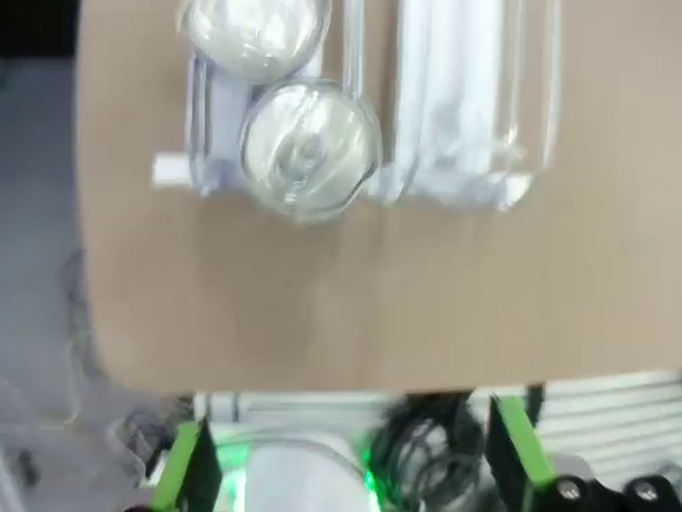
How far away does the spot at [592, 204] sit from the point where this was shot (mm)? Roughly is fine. 348 millimeters or so.
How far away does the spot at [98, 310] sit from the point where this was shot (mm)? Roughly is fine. 324 millimeters or so.
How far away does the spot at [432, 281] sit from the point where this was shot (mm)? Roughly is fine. 348 millimeters or so.
